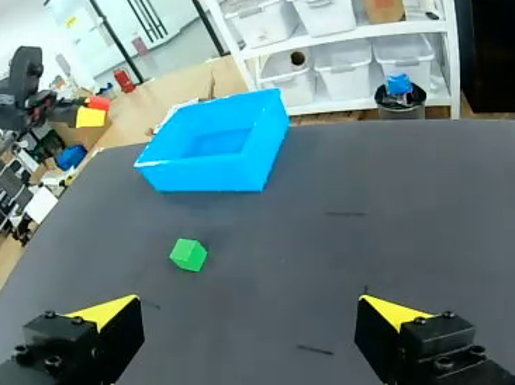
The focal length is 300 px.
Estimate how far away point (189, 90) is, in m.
2.824
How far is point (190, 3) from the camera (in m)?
2.936
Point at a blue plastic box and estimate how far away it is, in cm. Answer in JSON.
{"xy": [214, 142], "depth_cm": 55.5}
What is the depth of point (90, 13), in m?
3.212
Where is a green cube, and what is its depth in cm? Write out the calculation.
Pixel: (189, 252)
Edges: (172, 249), (206, 260)
Apparent span = √((206 - 172)² + (260 - 249)²) = 36 px
True span ≈ 4.5 cm
Depth = focal length · true span / apparent span = 300 · 4.5 / 36 = 37.5 cm
